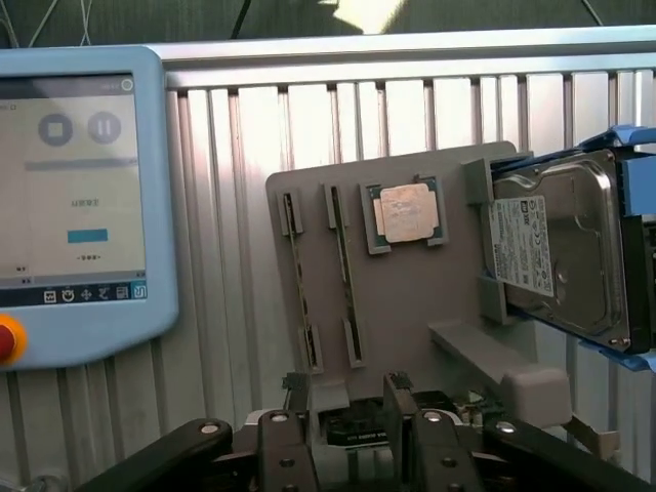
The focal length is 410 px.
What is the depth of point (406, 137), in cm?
33.2
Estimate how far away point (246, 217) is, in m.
0.329
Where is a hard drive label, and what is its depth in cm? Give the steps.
Pixel: (518, 219)
Endpoints: (516, 199), (525, 288)
Size in the image = √((525 - 516)² + (288 - 199)²) = 89 px
Actual size ≈ 6.0 cm
Distance = focal length · actual size / size in the image = 410 · 6.0 / 89 = 27.6 cm
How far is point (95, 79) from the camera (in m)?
0.288
